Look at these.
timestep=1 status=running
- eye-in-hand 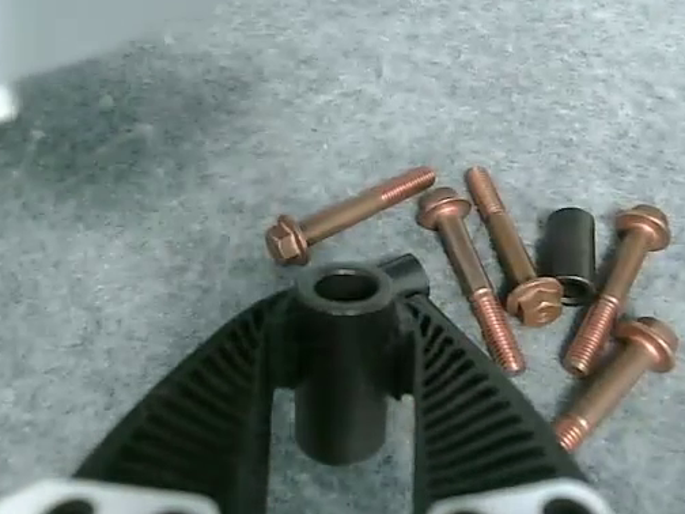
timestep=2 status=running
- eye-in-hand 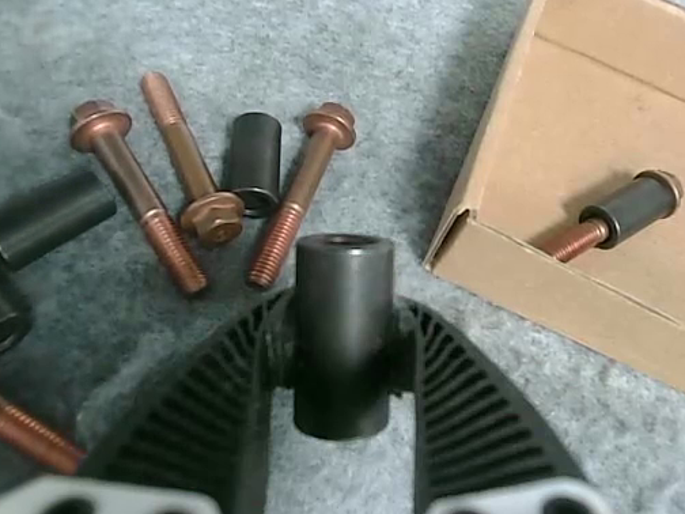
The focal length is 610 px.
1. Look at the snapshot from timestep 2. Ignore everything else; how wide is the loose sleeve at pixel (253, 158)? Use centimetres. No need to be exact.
2
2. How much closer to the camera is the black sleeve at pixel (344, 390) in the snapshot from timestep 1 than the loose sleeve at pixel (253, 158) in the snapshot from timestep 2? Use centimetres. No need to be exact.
9
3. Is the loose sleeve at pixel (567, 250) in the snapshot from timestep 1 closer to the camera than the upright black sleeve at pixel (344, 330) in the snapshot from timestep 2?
nope
